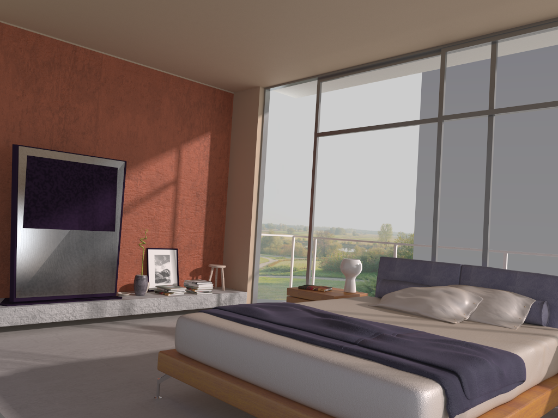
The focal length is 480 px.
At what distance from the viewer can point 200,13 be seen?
4.56 m

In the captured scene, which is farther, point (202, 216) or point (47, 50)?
point (202, 216)

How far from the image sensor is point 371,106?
24.4 metres

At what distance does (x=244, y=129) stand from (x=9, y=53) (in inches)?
120

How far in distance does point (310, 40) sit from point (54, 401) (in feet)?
13.1

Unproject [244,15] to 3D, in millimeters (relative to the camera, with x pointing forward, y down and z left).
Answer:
(4547, -1823, 326)

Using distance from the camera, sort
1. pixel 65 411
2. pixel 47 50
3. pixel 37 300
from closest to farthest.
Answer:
pixel 65 411 < pixel 37 300 < pixel 47 50

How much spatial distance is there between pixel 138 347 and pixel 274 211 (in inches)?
762

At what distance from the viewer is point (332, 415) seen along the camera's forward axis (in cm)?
225

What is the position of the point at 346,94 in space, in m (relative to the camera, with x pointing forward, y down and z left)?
(24.30, -5.77, -3.41)

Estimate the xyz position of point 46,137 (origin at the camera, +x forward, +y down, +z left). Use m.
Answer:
(5.36, -0.79, 2.58)

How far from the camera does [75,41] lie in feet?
18.0

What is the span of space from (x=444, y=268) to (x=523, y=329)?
3.40 feet

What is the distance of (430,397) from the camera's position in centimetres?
200

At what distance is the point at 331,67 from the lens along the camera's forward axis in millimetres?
5855

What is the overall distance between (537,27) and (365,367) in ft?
12.1

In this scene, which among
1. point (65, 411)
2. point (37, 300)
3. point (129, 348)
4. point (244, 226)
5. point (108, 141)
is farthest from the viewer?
point (244, 226)

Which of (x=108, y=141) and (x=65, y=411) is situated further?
(x=108, y=141)

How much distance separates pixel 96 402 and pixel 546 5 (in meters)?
4.57

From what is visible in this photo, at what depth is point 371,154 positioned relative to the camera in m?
24.3

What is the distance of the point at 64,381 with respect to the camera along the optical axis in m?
3.43

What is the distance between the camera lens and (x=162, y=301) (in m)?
5.76

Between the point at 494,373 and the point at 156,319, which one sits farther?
the point at 156,319
